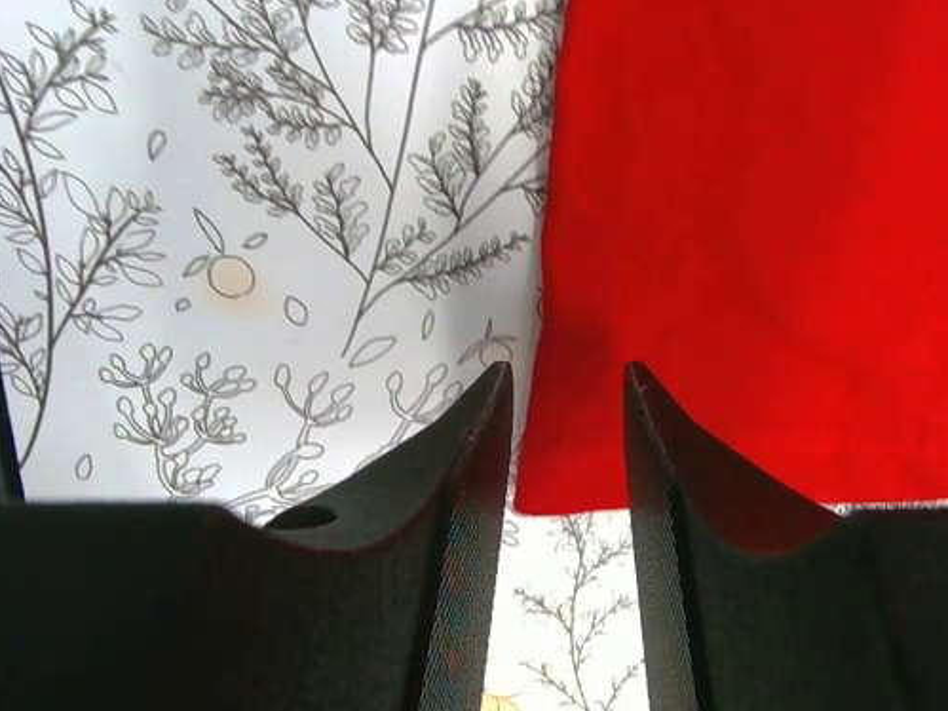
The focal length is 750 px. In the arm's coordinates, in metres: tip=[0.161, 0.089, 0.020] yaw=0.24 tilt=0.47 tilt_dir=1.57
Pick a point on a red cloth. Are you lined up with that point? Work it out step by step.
Red cloth: at (865, 170)
Where the gripper would land: (560, 348)
Gap right in the picture ≈ 0.062 m
Gap up in the picture ≈ 0.037 m
Picture right, in the arm's axes = (cos(yaw), sin(yaw)) = (cos(0.24), sin(0.24)) = (0.971, 0.238)
Picture up, in the arm's axes = (-sin(yaw), cos(yaw)) = (-0.238, 0.971)
Move = gap right × picture right + gap up × picture up = 0.062 × (0.971, 0.238) + 0.037 × (-0.238, 0.971) = (0.051, 0.051) m
Target = tip + move = (0.161, 0.089) + (0.051, 0.051) = (0.212, 0.140) m
Length of the move = √(0.051² + 0.051²) = 0.072 m
Lined up (within 0.02 m)? 0.072 ≥ 0.02, so no
